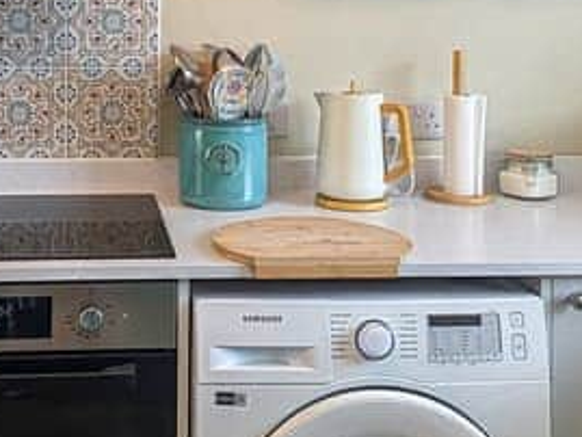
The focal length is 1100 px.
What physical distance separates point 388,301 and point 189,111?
2.21 feet

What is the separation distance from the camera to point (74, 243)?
6.35ft

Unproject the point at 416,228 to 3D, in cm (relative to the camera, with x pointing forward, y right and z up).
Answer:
(219, 24, -2)

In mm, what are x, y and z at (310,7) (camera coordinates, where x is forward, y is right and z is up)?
(2527, 45, 485)

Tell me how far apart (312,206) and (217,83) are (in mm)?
334

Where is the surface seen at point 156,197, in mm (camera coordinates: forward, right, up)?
(2419, -296, 45)

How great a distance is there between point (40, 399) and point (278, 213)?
0.68 metres

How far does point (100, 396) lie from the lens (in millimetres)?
1833

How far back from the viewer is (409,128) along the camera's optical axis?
2.47 meters

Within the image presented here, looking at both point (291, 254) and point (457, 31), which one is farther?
point (457, 31)

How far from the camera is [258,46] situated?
7.97 feet

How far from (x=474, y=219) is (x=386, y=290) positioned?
43cm

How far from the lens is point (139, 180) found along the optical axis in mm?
2478

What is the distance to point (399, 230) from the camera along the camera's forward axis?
217 centimetres

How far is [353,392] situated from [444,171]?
79cm

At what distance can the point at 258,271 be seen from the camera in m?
1.85

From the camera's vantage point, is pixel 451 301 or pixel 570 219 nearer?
pixel 451 301

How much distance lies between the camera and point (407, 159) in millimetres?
2414

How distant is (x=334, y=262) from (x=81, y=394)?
0.48 m

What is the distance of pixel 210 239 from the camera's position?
79.9 inches
